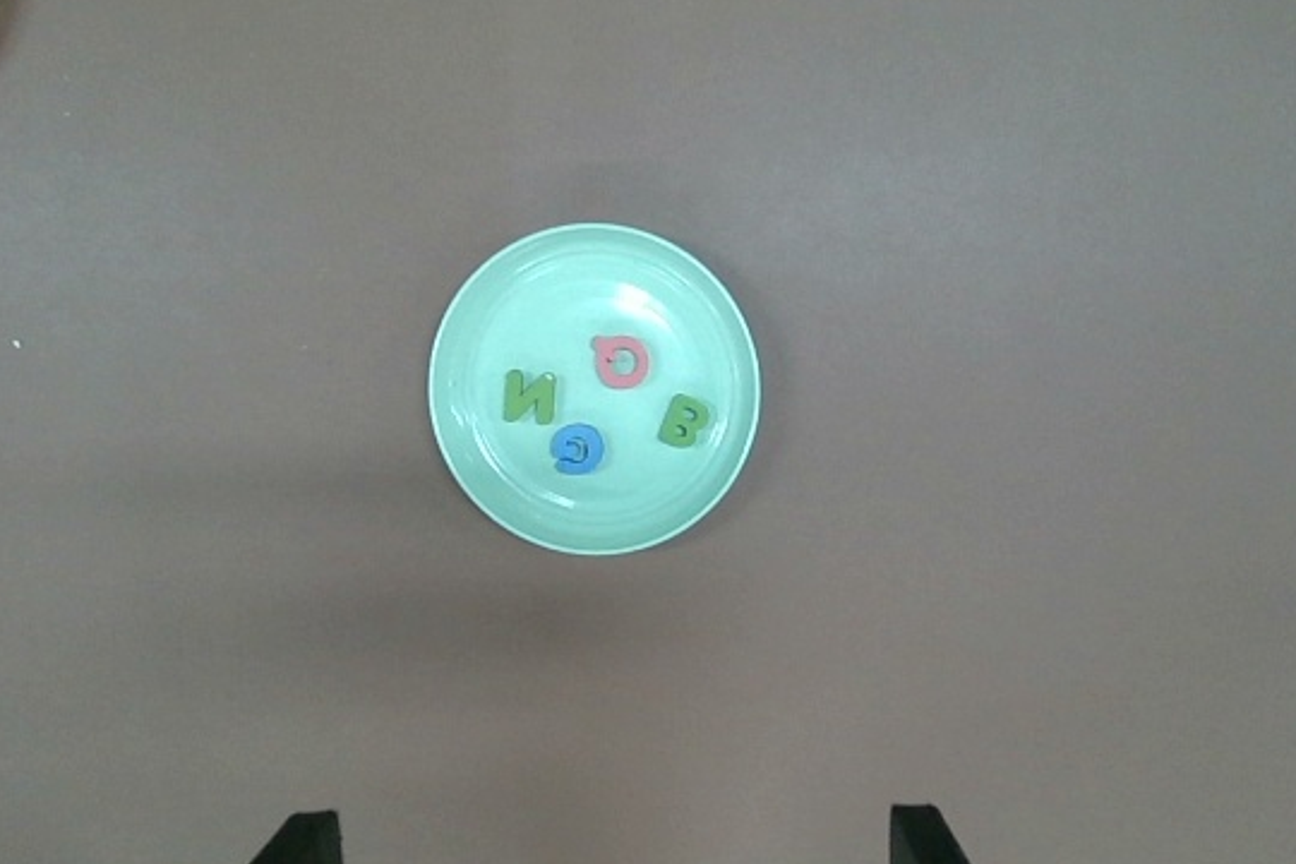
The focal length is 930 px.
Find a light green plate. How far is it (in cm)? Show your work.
Pixel: (594, 392)
Edge pixels: (430, 388), (759, 388)
Span in pixels = 759 - 430 = 329 px
Real span ≈ 19.7 cm
Depth = focal length · real span / span in pixels = 930 · 19.7 / 329 = 55.7 cm
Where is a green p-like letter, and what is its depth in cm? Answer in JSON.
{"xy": [524, 397], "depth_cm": 57.5}
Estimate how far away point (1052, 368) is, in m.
0.572
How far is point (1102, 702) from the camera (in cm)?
61.2
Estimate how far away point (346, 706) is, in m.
0.620
